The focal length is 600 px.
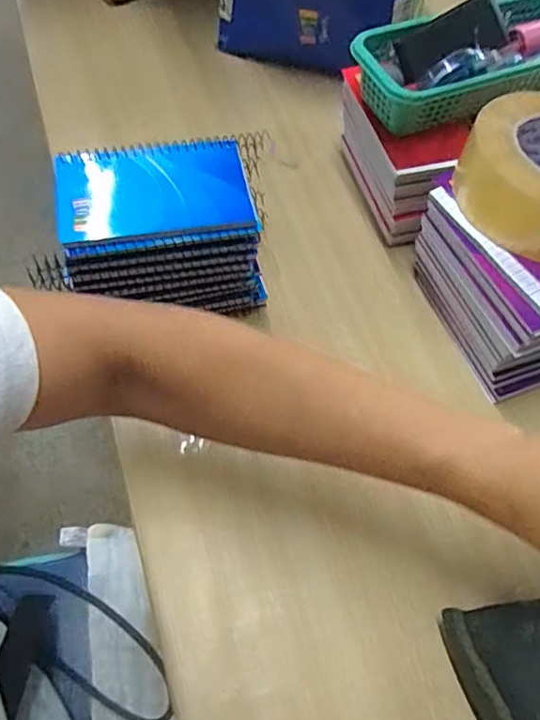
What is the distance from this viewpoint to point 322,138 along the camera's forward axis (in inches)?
24.96

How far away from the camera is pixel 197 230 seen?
1.334ft

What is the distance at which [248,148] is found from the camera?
0.47 meters

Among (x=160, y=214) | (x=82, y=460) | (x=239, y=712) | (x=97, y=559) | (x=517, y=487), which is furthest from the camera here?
(x=82, y=460)

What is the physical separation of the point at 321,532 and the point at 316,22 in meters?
0.51

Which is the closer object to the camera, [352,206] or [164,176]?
[164,176]

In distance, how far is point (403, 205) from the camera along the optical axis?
51.2 centimetres

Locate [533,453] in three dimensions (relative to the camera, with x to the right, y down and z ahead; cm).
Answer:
(13.1, 4.7, 30.1)

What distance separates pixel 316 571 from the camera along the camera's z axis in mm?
408

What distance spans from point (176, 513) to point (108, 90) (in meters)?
0.63

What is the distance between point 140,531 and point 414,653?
0.637ft

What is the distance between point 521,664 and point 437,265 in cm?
29.6

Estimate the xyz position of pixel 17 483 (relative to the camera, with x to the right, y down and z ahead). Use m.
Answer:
(-0.571, 0.279, 1.372)

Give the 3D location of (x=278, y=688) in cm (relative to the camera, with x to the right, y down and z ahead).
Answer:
(0.5, 20.0, 37.4)

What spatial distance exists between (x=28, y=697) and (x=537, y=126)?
559mm

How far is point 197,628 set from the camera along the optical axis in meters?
0.39

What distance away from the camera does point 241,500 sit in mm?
430

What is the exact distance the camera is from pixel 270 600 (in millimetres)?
398

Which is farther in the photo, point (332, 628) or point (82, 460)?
point (82, 460)

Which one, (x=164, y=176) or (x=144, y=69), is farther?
(x=144, y=69)

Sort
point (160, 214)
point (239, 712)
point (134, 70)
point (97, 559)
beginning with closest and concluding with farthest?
point (239, 712), point (160, 214), point (97, 559), point (134, 70)

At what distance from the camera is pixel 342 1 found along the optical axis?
22.94 inches

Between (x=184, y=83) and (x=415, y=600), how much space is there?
27.32 inches
